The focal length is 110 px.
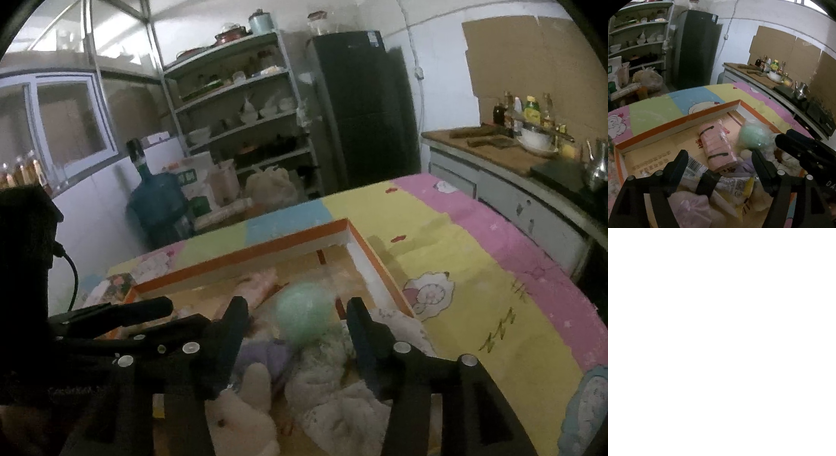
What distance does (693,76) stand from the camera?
5.984 feet

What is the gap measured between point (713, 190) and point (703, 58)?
1975 millimetres

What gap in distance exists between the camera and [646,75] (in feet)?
2.379

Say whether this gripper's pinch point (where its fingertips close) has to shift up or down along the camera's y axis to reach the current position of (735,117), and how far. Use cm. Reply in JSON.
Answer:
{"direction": "up", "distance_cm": 3.8}

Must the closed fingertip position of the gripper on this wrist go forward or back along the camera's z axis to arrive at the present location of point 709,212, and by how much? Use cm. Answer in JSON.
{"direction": "back", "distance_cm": 5.0}

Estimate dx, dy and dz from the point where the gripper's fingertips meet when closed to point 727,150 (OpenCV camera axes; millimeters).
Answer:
(10, 10, 27)

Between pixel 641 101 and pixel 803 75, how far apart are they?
139.5 centimetres

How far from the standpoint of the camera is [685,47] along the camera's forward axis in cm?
135.6

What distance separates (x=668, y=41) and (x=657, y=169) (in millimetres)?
1779

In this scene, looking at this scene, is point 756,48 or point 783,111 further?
point 756,48

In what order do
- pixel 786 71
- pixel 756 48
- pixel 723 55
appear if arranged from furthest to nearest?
pixel 723 55 > pixel 756 48 > pixel 786 71

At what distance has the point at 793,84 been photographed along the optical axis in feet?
3.416

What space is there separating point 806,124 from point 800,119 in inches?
2.89

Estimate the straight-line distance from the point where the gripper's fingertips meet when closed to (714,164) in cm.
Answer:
3.0

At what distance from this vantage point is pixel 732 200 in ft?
0.304

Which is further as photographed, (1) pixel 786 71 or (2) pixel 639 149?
(1) pixel 786 71

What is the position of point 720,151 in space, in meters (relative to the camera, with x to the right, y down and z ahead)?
(-0.002, 0.055, 0.155)

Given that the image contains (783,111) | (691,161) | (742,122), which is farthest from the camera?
(783,111)

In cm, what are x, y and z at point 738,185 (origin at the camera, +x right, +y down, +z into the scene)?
(2.1, 8.6, 10.9)

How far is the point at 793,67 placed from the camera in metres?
0.973

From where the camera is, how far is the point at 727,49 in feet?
5.307

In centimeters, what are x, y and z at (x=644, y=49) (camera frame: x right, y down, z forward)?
(-126.9, -110.9, 120.2)

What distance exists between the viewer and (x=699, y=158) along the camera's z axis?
0.524 ft

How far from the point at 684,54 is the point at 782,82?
141.2 centimetres

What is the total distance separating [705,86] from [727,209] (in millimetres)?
360

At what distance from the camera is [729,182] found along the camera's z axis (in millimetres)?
109

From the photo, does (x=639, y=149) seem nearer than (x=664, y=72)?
Yes
